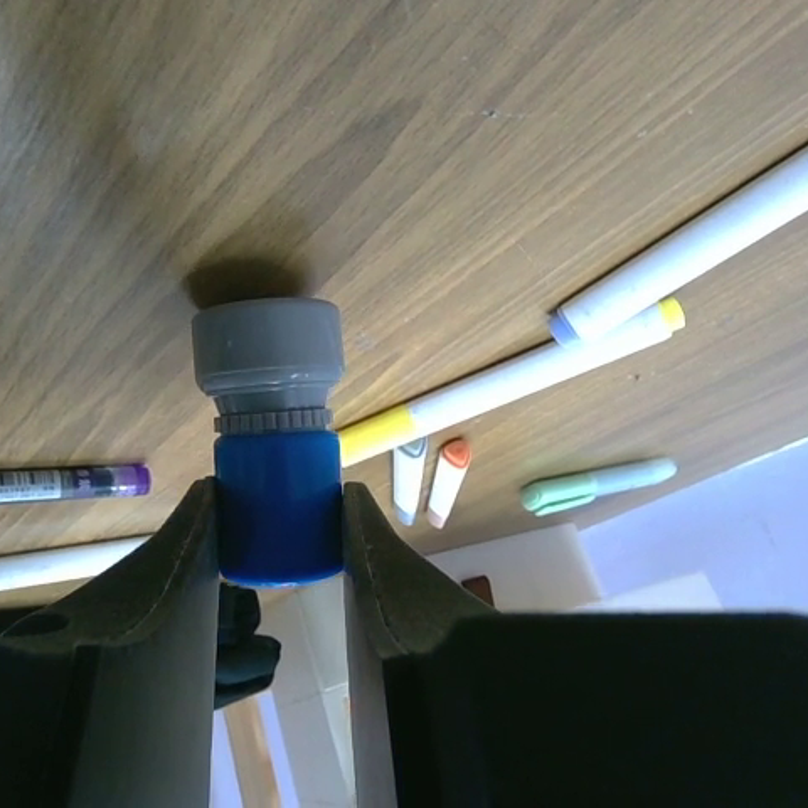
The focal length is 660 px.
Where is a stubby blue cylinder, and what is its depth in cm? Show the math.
Pixel: (280, 478)
Opposite edges: (276, 431), (283, 584)
Size in pixels = √((283 − 276)² + (584 − 431)²) = 153 px
Real size ≈ 3.0 cm
Distance from the camera = focal length × real size / size in pixels = 660 × 3.0 / 153 = 12.9 cm
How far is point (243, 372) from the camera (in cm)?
13.1
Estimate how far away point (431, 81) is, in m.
0.11
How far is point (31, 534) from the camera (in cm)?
24.8
